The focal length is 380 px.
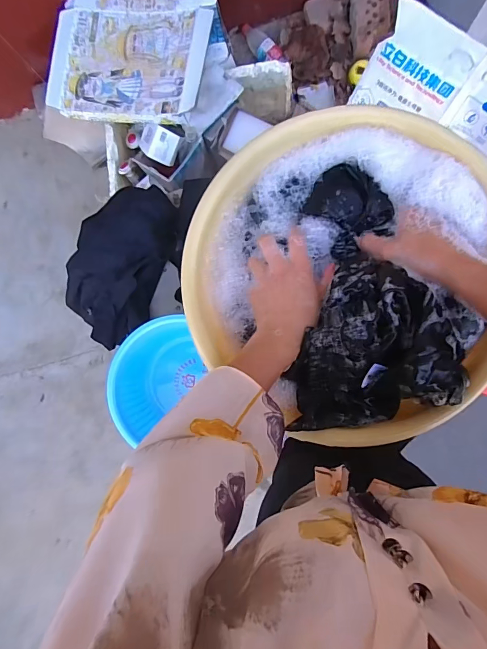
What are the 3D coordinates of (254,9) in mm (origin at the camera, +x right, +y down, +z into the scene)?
(37, -1123, 1404)

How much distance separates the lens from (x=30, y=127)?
5.012 feet

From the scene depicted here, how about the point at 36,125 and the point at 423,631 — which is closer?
the point at 423,631

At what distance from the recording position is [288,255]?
0.470m

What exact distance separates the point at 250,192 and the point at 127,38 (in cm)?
98.3

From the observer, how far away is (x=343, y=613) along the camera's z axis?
0.598 ft

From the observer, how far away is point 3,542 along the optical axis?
1.419 metres

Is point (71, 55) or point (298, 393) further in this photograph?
point (71, 55)

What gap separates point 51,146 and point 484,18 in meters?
1.493

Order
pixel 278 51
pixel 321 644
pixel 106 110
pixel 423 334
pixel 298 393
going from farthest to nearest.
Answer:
pixel 278 51, pixel 106 110, pixel 298 393, pixel 423 334, pixel 321 644

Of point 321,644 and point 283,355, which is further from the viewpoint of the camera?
point 283,355

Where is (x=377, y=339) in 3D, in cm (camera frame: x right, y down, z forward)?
(13.9, 1.6, 39.8)

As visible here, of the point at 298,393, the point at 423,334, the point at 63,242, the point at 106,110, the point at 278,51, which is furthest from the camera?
the point at 63,242

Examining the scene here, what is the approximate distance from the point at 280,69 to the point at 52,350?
1270 mm

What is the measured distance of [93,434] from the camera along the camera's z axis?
4.667ft

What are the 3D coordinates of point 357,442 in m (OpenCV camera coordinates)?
(0.132, 0.137, 0.439)

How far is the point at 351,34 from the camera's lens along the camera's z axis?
1.351m

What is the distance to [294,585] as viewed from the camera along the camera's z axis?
19.6cm

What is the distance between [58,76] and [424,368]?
129.9 centimetres

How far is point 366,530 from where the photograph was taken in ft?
0.869

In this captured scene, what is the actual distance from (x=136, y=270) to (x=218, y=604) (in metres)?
0.832

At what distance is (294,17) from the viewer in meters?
1.413

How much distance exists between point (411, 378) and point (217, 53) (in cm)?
115.9
